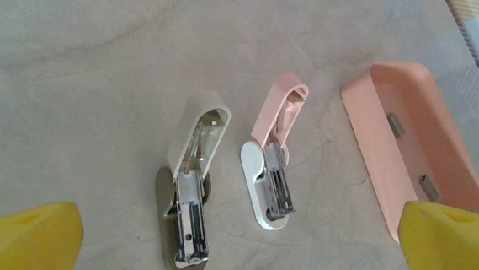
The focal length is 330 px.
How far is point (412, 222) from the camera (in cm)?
8.7
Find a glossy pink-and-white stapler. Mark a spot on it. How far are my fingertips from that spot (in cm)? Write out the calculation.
Where the fingertips would meet: at (240, 220), depth ≈ 9.3 cm
Glossy pink-and-white stapler: at (263, 154), depth ≈ 23.9 cm
Ahead = object depth - fingertip depth = 23.9 - 9.3 = 14.6 cm
Right of the fingertips ≈ 1.8 cm
Down from the fingertips ≈ 0.8 cm
Distance = √(ahead² + right² + down²) = √(14.6² + 1.8² + 0.8²) = 14.7 cm
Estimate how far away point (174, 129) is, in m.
0.234
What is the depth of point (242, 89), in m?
0.283
